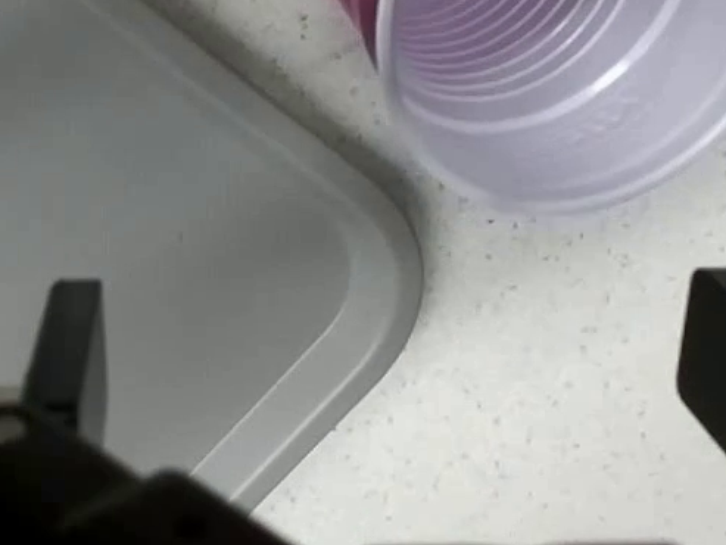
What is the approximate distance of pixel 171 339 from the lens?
36.6 centimetres

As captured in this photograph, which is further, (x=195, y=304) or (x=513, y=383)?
(x=513, y=383)

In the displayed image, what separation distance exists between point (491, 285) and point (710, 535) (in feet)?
0.605

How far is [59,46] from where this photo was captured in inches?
11.82

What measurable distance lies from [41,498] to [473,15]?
0.225 meters

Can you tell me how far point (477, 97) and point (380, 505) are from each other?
21.4 centimetres

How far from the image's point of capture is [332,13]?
32.5 centimetres

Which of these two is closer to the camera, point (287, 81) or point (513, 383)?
point (287, 81)

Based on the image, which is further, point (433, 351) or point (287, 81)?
point (433, 351)

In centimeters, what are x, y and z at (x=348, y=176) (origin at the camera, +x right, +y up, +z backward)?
(-0.5, 3.1, -34.9)

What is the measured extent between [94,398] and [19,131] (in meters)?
0.197

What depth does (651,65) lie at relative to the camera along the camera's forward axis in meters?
0.262

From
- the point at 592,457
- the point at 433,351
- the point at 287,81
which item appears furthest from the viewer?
the point at 592,457

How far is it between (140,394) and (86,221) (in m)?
0.072

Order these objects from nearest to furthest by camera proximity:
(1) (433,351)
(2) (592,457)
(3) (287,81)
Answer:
1. (3) (287,81)
2. (1) (433,351)
3. (2) (592,457)

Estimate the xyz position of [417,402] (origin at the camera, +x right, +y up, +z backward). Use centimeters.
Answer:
(1.9, -4.8, -41.6)

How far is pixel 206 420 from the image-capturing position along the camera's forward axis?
387 mm

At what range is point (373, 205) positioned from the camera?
14.03 inches

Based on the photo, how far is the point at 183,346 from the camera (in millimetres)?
369

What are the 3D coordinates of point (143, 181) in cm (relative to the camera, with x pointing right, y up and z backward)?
(-6.9, 2.8, -33.2)

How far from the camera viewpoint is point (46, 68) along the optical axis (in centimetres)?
30.3

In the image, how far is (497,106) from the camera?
0.270 meters

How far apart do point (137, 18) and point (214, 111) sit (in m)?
0.042
